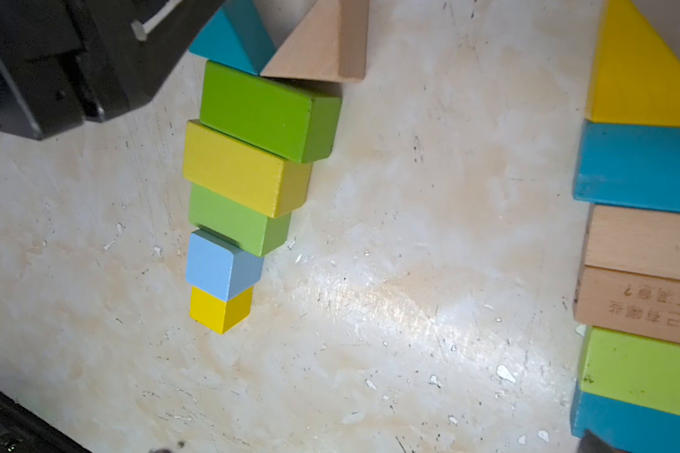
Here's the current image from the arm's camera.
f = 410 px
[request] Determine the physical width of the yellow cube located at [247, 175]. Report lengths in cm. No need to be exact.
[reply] 3 cm.
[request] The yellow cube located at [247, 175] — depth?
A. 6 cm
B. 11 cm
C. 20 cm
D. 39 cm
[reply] C
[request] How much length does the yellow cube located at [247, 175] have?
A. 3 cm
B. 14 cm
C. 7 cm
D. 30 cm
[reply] C
